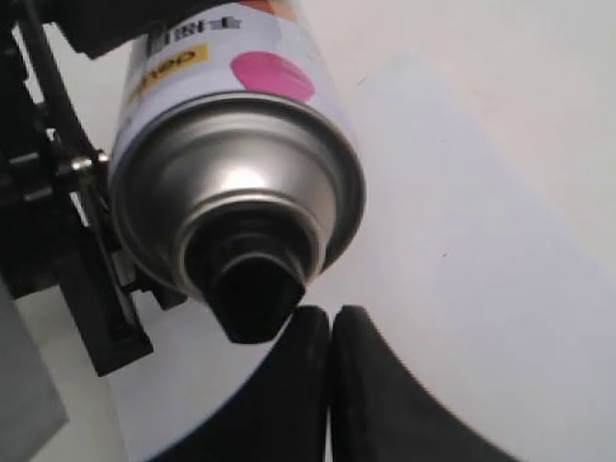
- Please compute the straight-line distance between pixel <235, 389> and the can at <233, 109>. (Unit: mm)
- Roughly 186 millimetres
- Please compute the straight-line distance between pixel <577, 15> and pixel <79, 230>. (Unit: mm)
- Roughly 283 millimetres
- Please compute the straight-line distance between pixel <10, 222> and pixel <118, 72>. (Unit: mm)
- Roughly 286 millimetres
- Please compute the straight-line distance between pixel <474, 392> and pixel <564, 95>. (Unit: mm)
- Roughly 156 millimetres
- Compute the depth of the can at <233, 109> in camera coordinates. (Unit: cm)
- Roughly 13.6 centimetres
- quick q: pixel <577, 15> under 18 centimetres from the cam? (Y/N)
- N
